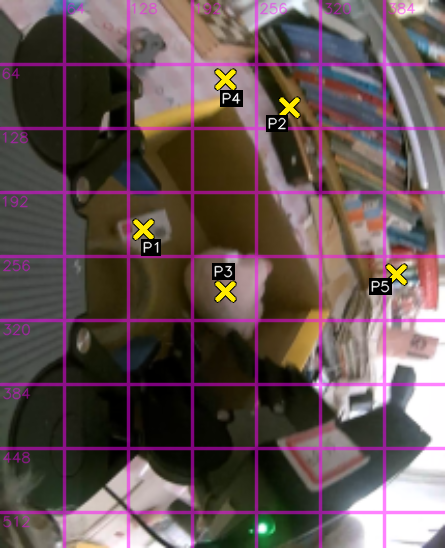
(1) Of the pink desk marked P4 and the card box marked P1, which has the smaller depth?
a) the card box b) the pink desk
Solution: a
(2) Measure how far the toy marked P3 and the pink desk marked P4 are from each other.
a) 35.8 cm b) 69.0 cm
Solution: a
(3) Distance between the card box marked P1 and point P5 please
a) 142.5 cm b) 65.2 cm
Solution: b
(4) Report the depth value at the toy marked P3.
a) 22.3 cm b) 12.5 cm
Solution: a
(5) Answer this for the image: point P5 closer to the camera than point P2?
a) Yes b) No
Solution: b
